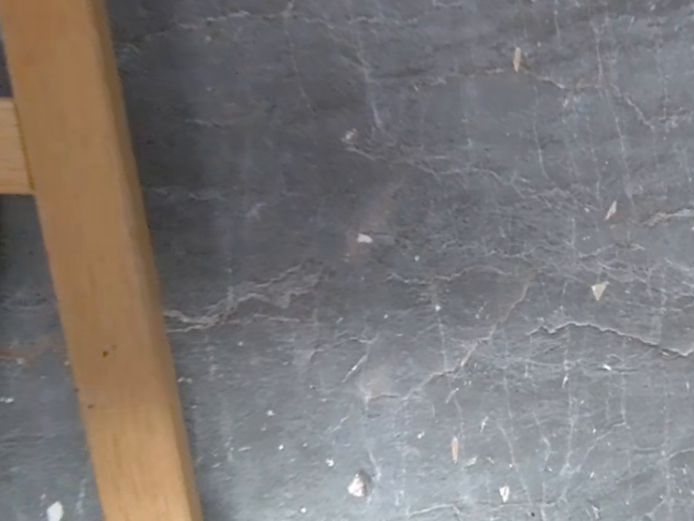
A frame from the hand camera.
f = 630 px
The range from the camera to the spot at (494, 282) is 0.185 m.
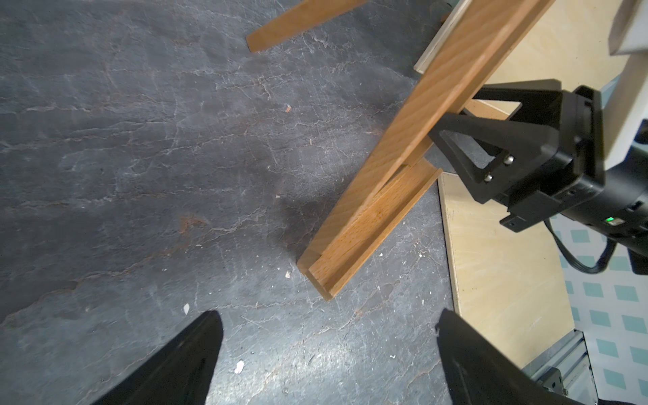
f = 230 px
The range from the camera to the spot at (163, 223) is 0.164 m.
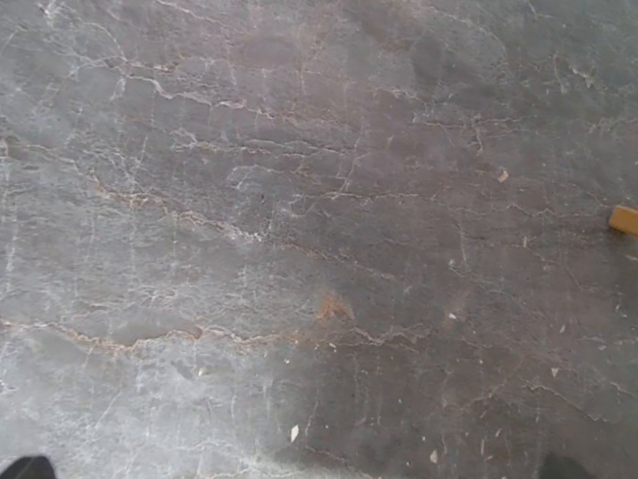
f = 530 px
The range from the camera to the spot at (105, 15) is 0.241 m.
